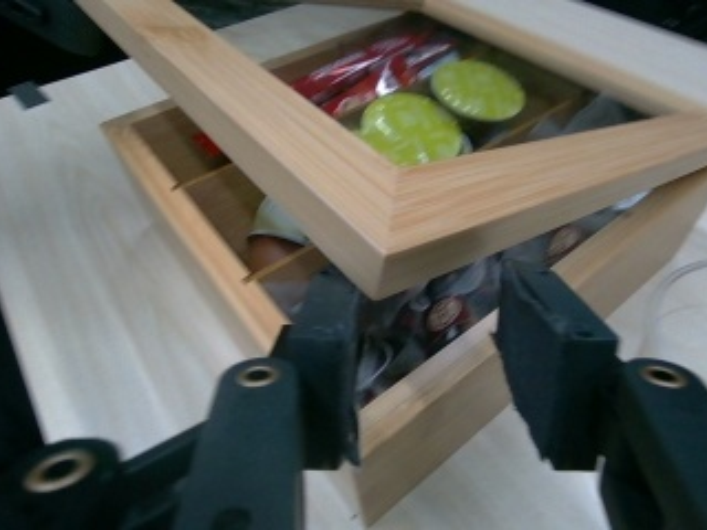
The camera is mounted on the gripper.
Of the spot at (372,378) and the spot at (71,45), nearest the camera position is the spot at (372,378).
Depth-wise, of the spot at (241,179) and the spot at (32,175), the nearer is the spot at (241,179).
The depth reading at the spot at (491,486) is 0.197m.
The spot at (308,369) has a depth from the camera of 0.074m.
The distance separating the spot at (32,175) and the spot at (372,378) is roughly 0.316m.
